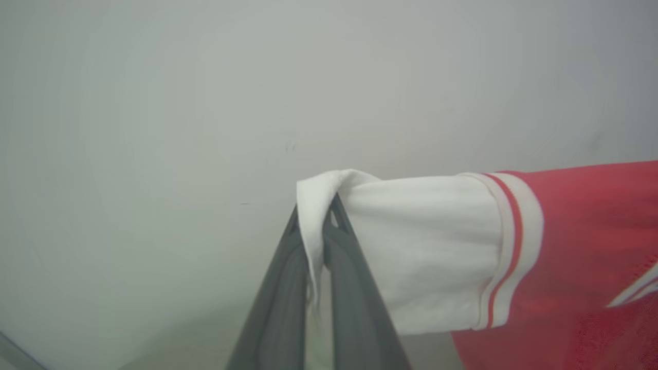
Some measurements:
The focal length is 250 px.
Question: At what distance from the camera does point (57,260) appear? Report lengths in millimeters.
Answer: 469 millimeters.

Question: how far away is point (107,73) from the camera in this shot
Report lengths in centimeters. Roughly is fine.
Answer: 37 centimeters.

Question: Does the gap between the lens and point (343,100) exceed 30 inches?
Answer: No.

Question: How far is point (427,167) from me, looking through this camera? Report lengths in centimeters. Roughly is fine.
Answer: 51 centimeters.

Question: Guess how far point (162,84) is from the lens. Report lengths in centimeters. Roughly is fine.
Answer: 39 centimeters.

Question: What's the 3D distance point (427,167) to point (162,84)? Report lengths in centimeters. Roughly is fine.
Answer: 50 centimeters.

